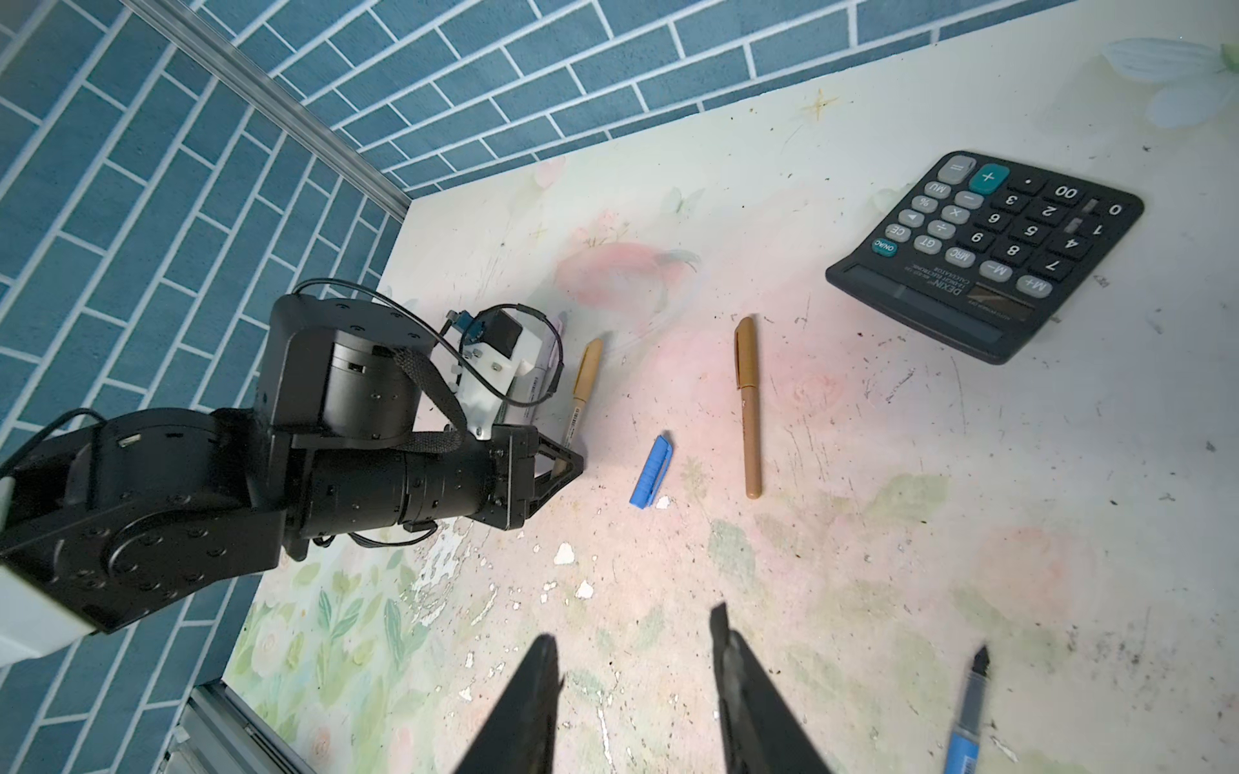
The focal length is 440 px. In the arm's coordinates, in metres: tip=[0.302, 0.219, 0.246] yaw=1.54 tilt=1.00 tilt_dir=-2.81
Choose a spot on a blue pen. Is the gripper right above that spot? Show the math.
Blue pen: at (965, 737)
Going straight down, the gripper lands at: (803, 634)
Offset right in the image ≈ 0.073 m
Offset up in the image ≈ -0.046 m
Image right, in the arm's axes = (cos(yaw), sin(yaw)) = (cos(1.54), sin(1.54)) = (0.031, 1.000)
Image up, in the arm's axes = (-sin(yaw), cos(yaw)) = (-1.000, 0.031)
Move = offset right * image right + offset up * image up = 0.073 * (0.031, 1.000) + (-0.046) * (-1.000, 0.031) = (0.048, 0.072) m
New position = tip + move = (0.302, 0.219) + (0.048, 0.072) = (0.350, 0.291) m
Length of the move = sqrt(0.048^2 + 0.072^2) = 0.087 m
Lined up (within 0.02 m)? 0.087 >= 0.02, so no
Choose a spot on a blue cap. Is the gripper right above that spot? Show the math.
Blue cap: at (660, 455)
Going straight down, the gripper lands at: (803, 634)
Offset right in the image ≈ -0.090 m
Offset up in the image ≈ 0.123 m
Image right, in the arm's axes = (cos(yaw), sin(yaw)) = (cos(1.54), sin(1.54)) = (0.031, 1.000)
Image up, in the arm's axes = (-sin(yaw), cos(yaw)) = (-1.000, 0.031)
Move = offset right * image right + offset up * image up = -0.090 * (0.031, 1.000) + 0.123 * (-1.000, 0.031) = (-0.126, -0.086) m
New position = tip + move = (0.302, 0.219) + (-0.126, -0.086) = (0.176, 0.133) m
Length of the move = sqrt((-0.126)^2 + (-0.086)^2) = 0.153 m
Lined up (within 0.02 m)? 0.153 >= 0.02, so no
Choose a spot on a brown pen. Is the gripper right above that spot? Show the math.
Brown pen: at (746, 331)
Going straight down, the gripper lands at: (803, 634)
Offset right in the image ≈ -0.007 m
Offset up in the image ≈ 0.209 m
Image right, in the arm's axes = (cos(yaw), sin(yaw)) = (cos(1.54), sin(1.54)) = (0.031, 1.000)
Image up, in the arm's axes = (-sin(yaw), cos(yaw)) = (-1.000, 0.031)
Move = offset right * image right + offset up * image up = -0.007 * (0.031, 1.000) + 0.209 * (-1.000, 0.031) = (-0.209, -0.001) m
New position = tip + move = (0.302, 0.219) + (-0.209, -0.001) = (0.093, 0.218) m
Length of the move = sqrt((-0.209)^2 + (-0.001)^2) = 0.209 m
Lined up (within 0.02 m)? 0.209 >= 0.02, so no
